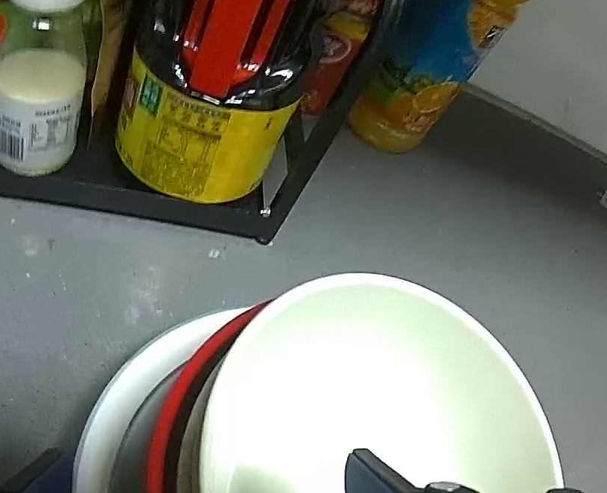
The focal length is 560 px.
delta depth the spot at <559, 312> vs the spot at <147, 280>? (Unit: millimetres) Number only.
156

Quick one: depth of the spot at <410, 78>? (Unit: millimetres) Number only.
417

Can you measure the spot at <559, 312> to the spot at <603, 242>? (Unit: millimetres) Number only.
178

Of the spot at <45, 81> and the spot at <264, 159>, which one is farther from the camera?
spot at <264, 159>

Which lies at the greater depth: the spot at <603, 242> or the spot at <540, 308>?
spot at <603, 242>

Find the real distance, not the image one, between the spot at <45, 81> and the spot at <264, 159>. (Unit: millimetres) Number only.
132

